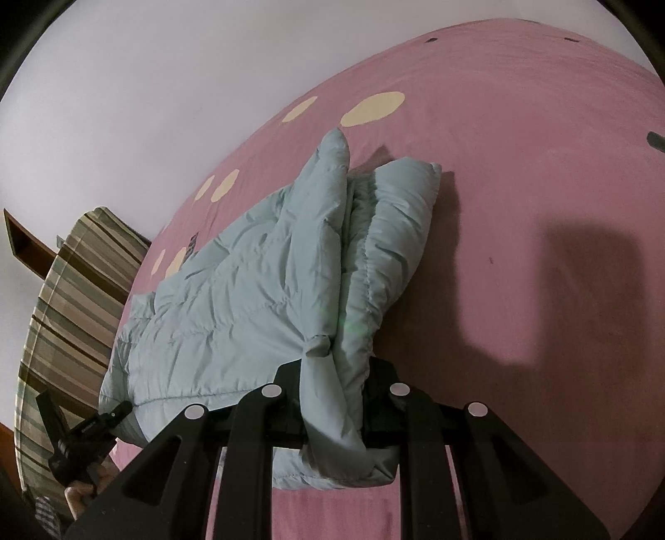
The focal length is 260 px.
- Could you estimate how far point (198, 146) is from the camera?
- 67.9 centimetres.
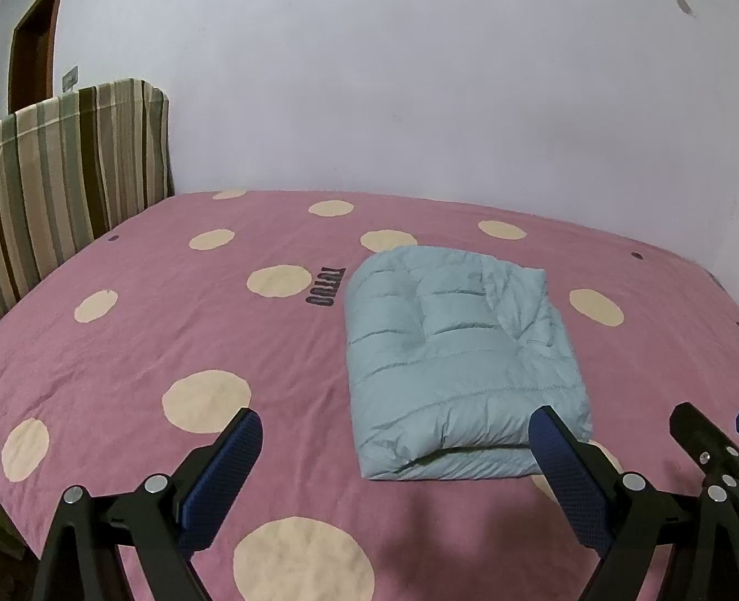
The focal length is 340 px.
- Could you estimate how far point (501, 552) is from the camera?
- 19.2 centimetres.
